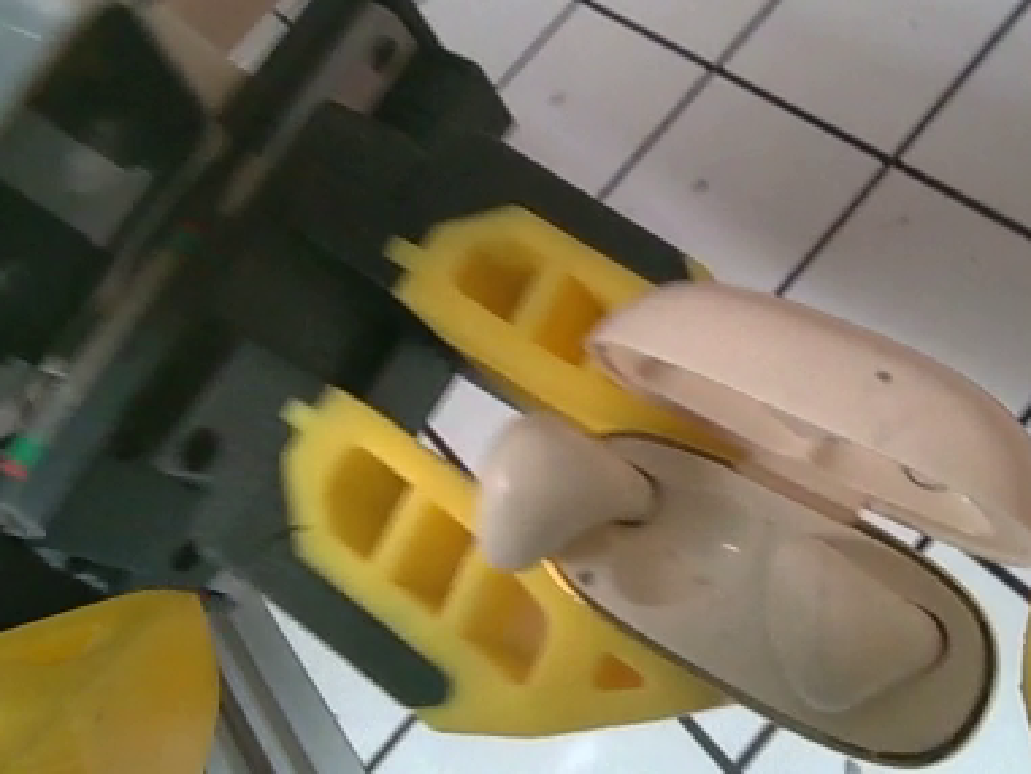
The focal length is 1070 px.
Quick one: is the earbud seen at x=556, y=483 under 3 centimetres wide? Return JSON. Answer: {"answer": true}
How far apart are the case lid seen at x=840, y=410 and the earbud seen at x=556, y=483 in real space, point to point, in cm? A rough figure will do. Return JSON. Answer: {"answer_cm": 3}
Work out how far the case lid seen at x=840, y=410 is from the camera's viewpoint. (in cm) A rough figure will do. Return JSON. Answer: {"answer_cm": 11}
